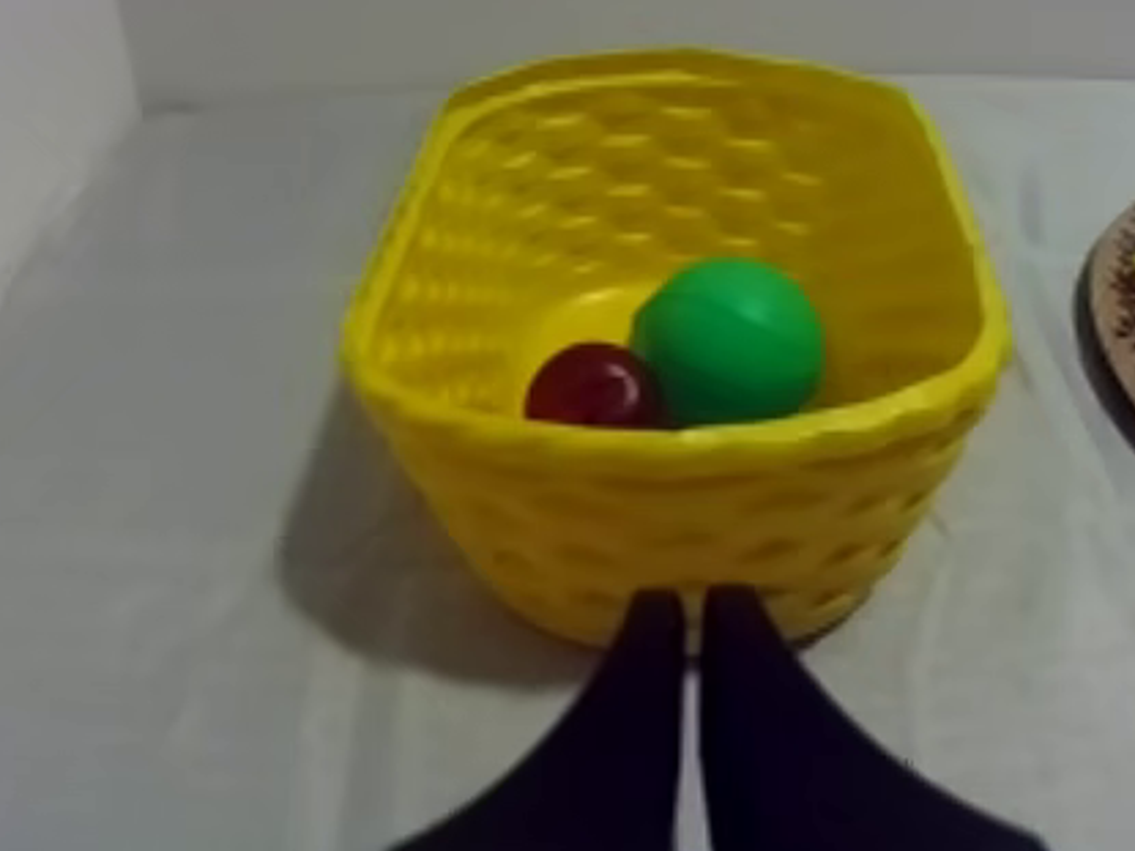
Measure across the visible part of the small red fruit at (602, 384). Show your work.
Actual size ~ 4.1 cm
Endpoints: (530, 380), (651, 388)
Apparent size = sqrt((651 - 530)**2 + (388 - 380)**2) = 121 px
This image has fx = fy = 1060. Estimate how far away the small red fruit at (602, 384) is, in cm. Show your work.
Depth = focal length * actual size / apparent size = 1060 * 4.1 / 121 = 35.9 cm
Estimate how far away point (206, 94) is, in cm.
68.4
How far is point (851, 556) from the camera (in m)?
0.302
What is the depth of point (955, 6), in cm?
66.1
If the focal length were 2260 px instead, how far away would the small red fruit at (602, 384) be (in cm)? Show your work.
Depth = focal length * actual size / apparent size = 2260 * 4.1 / 121 = 76.6 cm
